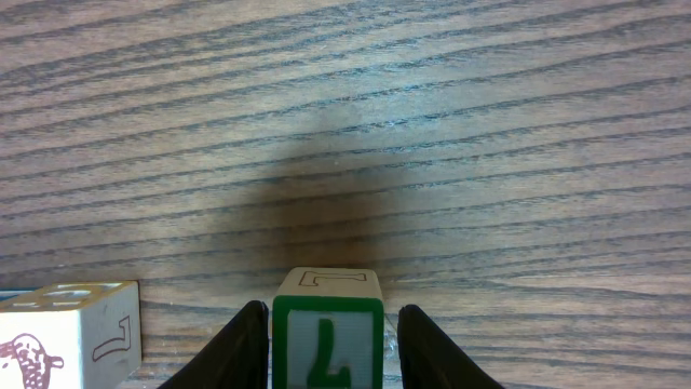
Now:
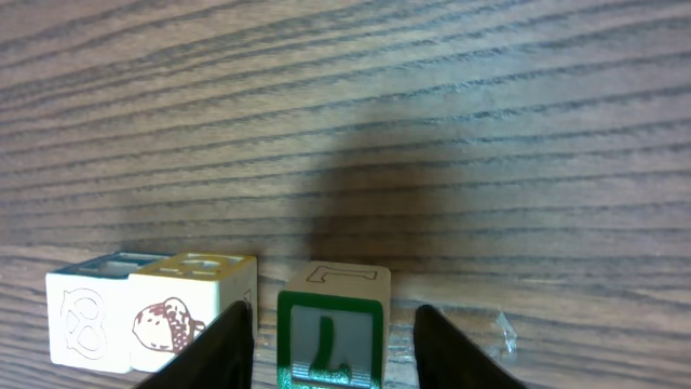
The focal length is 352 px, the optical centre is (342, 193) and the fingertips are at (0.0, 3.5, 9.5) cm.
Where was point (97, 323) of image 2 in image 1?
out of view
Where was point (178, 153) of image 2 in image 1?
[44, 178]
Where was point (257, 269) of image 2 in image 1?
[138, 294]
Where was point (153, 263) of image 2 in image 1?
[11, 298]
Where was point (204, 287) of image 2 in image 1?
[64, 319]
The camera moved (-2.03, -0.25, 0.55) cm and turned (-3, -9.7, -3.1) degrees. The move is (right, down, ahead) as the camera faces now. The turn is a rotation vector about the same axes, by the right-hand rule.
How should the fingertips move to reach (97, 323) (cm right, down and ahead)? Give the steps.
Match in image 1: out of view, so can't triangulate
Depth ~ 10.9 cm
Right of the camera = (x - centre x) * depth / focal length = (97 - 342) * 10.9 / 352 = -7.6 cm
Down from the camera = (y - centre y) * depth / focal length = (323 - 193) * 10.9 / 352 = 4.0 cm
From the fingertips = (right, down, depth) - fingertips = (-7.6, 4.0, 10.9) - (0.0, 3.5, 9.5) = (-7.6, 0.5, 1.4) cm
Between the fingers? no
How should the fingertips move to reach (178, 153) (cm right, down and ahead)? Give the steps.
Match in image 1: (44, 178)
Lens distortion: small
Corrected for the turn = (44, 178) rotated by (3, 9.7, 3.1) degrees = (135, 149)
Parallax in x = 135 - 178 = -43 px
Pixels from centre = 135 - 342 = -207 px
Depth = (focal length * move right - pixels from centre * move ahead) / parallax = (352 * (-2.03) - (-207) * 0.55) / (-43) = (-714.56 - (-113.85)) / (-43) = -600.71 / (-43) = 14.0 cm
Right of the camera = (x - centre x) * depth / focal length = (178 - 342) * 14.0 / 352 = -6.5 cm
Down from the camera = (y - centre y) * depth / focal length = (153 - 193) * 14.0 / 352 = -1.6 cm
From the fingertips = (right, down, depth) - fingertips = (-6.5, -1.6, 14.0) - (0.0, 3.5, 9.5) = (-6.5, -5.1, 4.5) cm
Between the fingers? no
